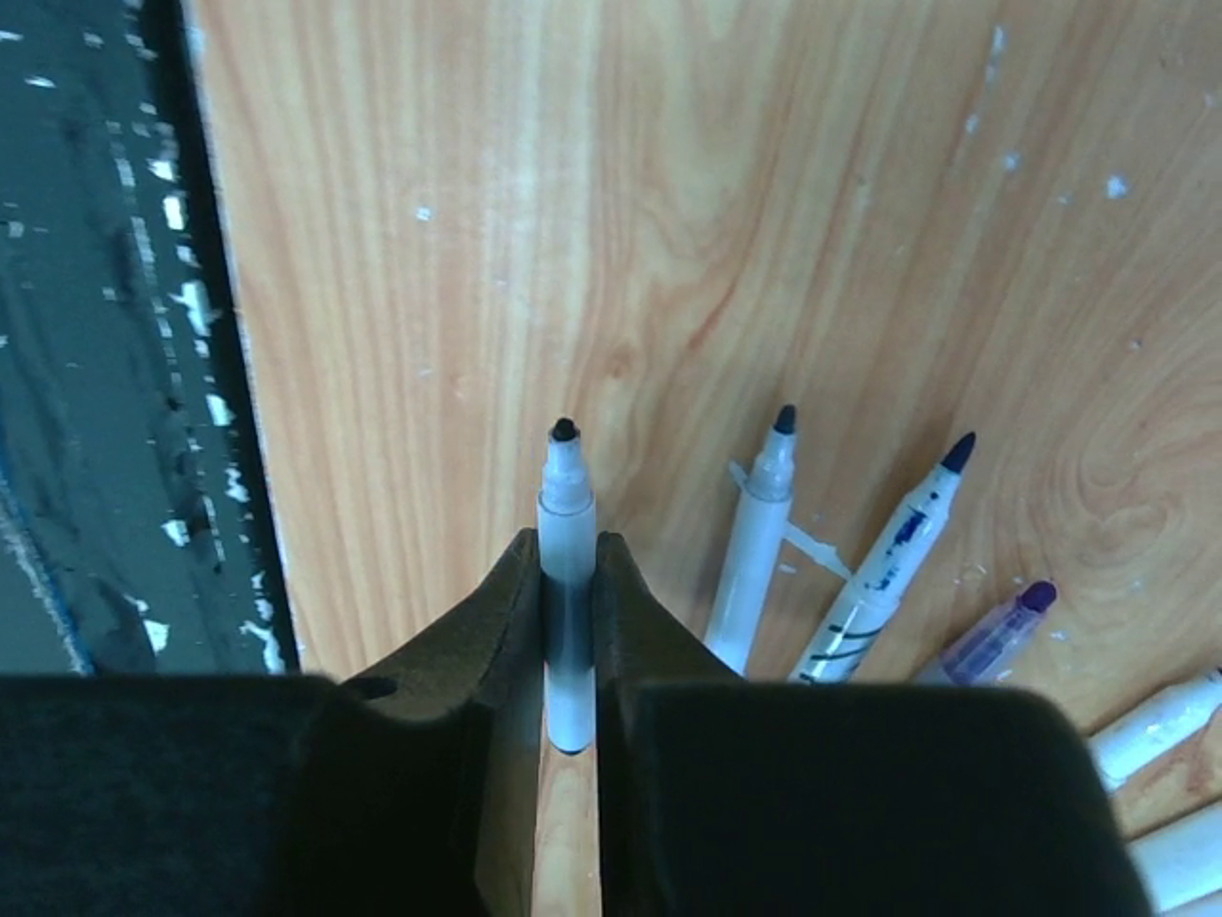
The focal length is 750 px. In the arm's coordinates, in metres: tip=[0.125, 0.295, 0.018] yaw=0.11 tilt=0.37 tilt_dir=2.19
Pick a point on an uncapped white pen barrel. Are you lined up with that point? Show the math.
Uncapped white pen barrel: at (566, 501)
Where the gripper would land: (578, 537)
Gap right in the picture ≈ 0.003 m
Gap up in the picture ≈ 0.025 m
Picture right, in the arm's axes = (cos(yaw), sin(yaw)) = (cos(0.11), sin(0.11)) = (0.994, 0.110)
Picture up, in the arm's axes = (-sin(yaw), cos(yaw)) = (-0.110, 0.994)
Move = gap right × picture right + gap up × picture up = 0.003 × (0.994, 0.110) + 0.025 × (-0.110, 0.994) = (0.000, 0.025) m
Goal = tip + move = (0.125, 0.295) + (0.000, 0.025) = (0.125, 0.320) m
Length of the move = √(0.000² + 0.025²) = 0.025 m
Lined up (within 0.02 m)? 0.025 ≥ 0.02, so no
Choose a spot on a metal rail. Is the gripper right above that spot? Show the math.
Metal rail: at (96, 383)
Where the gripper would land: (578, 537)
Gap right in the picture ≈ -0.107 m
Gap up in the picture ≈ 0.025 m
Picture right, in the arm's axes = (cos(yaw), sin(yaw)) = (cos(0.11), sin(0.11)) = (0.994, 0.110)
Picture up, in the arm's axes = (-sin(yaw), cos(yaw)) = (-0.110, 0.994)
Move = gap right × picture right + gap up × picture up = -0.107 × (0.994, 0.110) + 0.025 × (-0.110, 0.994) = (-0.109, 0.013) m
Goal = tip + move = (0.125, 0.295) + (-0.109, 0.013) = (0.016, 0.308) m
Length of the move = √((-0.109)² + 0.013²) = 0.110 m
Lined up (within 0.02 m)? 0.110 ≥ 0.02, so no
